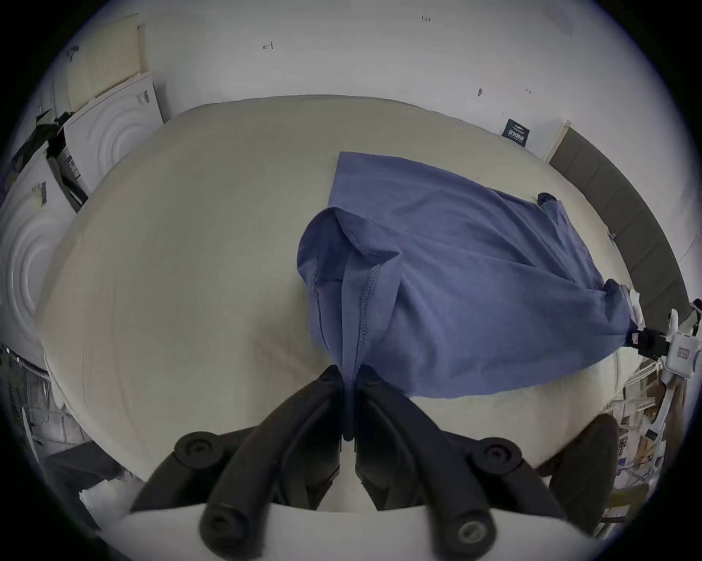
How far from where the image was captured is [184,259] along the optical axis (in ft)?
0.597

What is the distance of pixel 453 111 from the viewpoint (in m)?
0.685

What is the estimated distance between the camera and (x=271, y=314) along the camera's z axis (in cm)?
16.8

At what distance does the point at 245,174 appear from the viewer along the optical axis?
10.39 inches

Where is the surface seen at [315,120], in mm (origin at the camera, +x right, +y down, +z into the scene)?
(-89, -400, 409)

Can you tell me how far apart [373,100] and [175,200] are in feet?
2.650

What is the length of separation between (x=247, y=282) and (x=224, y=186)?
7.10 inches

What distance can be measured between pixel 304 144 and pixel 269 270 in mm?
281

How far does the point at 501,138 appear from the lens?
67.6cm

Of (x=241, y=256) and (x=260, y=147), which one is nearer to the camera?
(x=241, y=256)

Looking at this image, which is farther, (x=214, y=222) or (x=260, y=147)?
(x=260, y=147)

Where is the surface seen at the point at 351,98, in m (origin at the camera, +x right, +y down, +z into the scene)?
(0.001, -0.725, 0.613)

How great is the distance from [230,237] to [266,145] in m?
0.243

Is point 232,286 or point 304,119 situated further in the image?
point 304,119

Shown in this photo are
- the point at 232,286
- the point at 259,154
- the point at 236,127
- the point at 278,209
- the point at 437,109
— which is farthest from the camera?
the point at 437,109

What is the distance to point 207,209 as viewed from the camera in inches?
8.74

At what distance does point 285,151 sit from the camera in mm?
305

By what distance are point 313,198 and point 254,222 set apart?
0.079 meters

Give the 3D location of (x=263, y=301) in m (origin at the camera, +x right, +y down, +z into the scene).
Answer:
(-0.077, 0.018, 0.171)

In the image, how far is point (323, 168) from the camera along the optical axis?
0.281m

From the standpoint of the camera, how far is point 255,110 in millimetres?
475

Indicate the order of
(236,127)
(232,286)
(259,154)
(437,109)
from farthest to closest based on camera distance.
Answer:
(437,109), (236,127), (259,154), (232,286)

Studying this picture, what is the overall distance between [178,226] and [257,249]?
0.451 ft
